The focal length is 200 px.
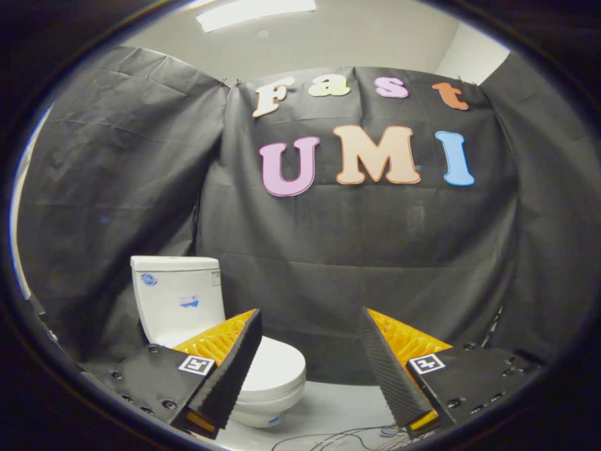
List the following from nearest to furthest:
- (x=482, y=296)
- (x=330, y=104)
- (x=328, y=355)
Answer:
(x=482, y=296), (x=328, y=355), (x=330, y=104)

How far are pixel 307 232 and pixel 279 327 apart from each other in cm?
50.3

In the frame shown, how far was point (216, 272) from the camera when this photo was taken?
0.76 meters

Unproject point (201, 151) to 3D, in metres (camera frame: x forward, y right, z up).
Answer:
(0.934, -0.531, 0.453)

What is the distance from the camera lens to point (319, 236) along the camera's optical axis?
817mm

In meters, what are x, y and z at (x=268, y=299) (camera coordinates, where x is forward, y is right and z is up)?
(0.854, -0.149, -0.373)

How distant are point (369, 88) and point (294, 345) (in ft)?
4.80

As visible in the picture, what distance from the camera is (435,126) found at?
0.66m

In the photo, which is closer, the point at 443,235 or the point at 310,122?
the point at 443,235

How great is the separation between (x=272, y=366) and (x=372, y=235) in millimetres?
611

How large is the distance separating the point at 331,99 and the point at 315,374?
154.3cm

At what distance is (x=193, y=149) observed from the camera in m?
0.90

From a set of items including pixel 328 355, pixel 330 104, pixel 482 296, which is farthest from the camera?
pixel 330 104

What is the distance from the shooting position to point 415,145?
686 millimetres

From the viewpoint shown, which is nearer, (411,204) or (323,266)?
(411,204)

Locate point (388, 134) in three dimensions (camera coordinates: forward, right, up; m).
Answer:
(0.717, 0.354, 0.437)

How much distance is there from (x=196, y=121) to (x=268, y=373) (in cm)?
130.6

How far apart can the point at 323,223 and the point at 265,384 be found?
0.67 m

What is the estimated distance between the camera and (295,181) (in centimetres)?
86.8

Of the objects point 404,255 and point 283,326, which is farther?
point 283,326

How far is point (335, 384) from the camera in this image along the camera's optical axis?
2.224ft

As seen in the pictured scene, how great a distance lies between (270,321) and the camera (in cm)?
83.1

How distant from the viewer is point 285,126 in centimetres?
91.4
